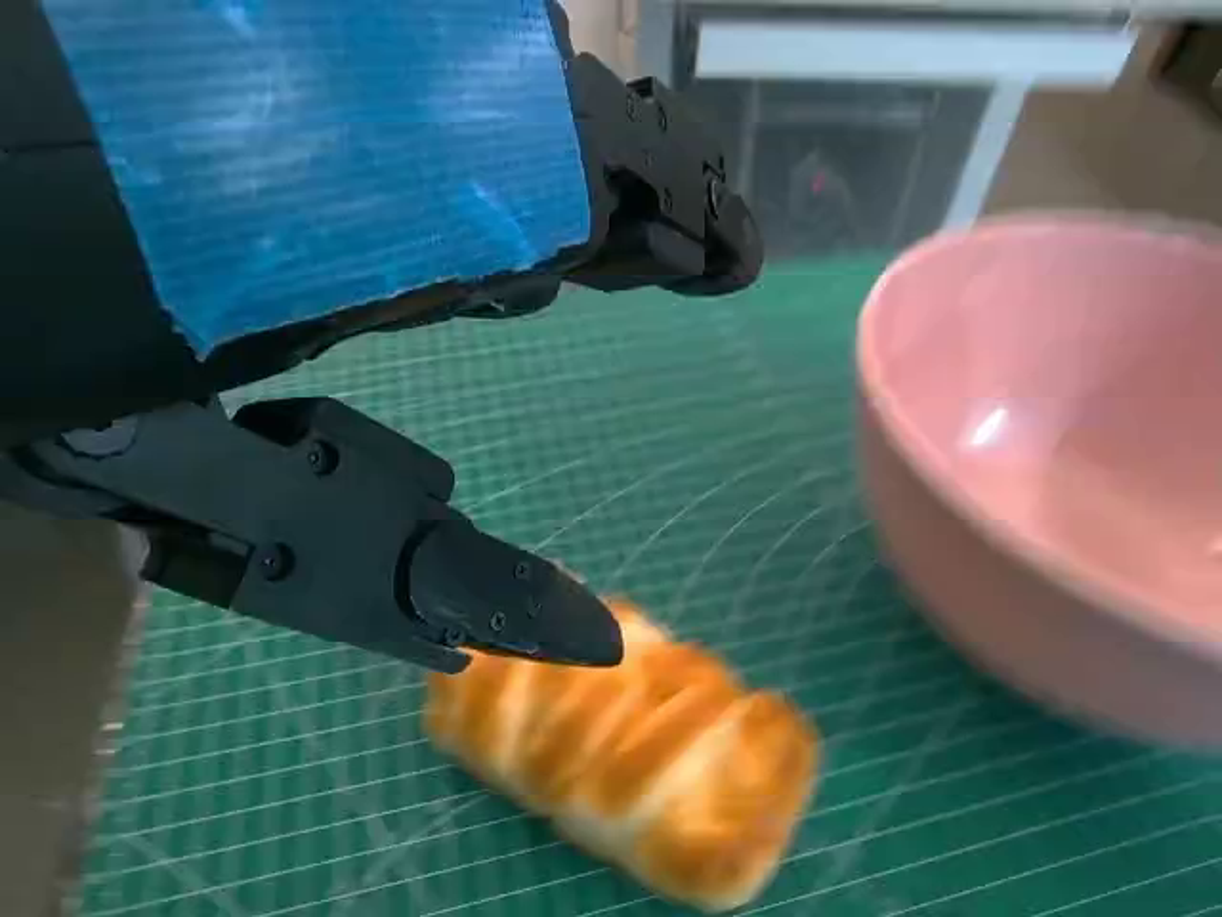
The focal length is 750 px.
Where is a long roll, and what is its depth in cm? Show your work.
Location: (631, 755)
Endpoints: (563, 838), (683, 642)
Size in the image = sqrt((683 - 563)^2 + (838 - 642)^2) = 230 px
True size ≈ 6.0 cm
Depth = focal length * true size / size in the image = 750 * 6.0 / 230 = 19.6 cm
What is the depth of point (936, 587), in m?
0.200
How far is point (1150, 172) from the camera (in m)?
2.117
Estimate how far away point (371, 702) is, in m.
0.234
